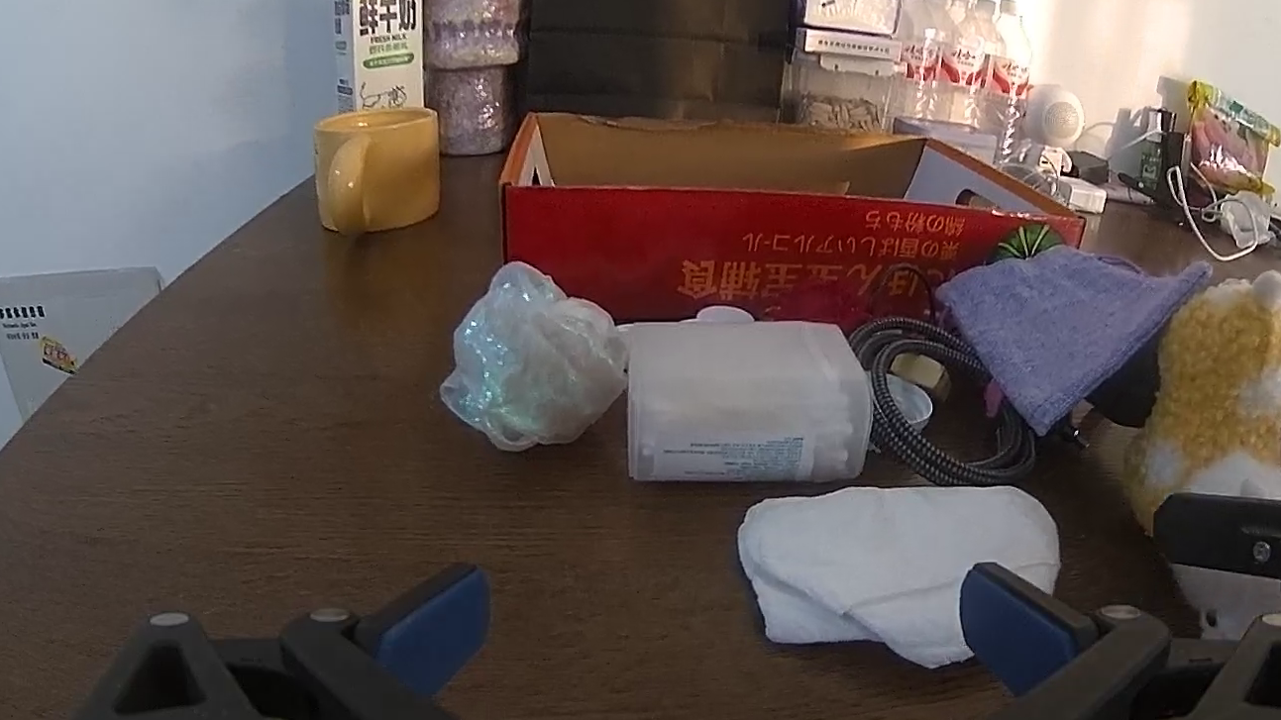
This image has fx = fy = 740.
Would turning the camera right reduce the error in centring the yellow mug?
Answer:
no
If you cut the picture in two and binned the half with the yellow mug, which half, left or right, did you bin?
Answer:
left
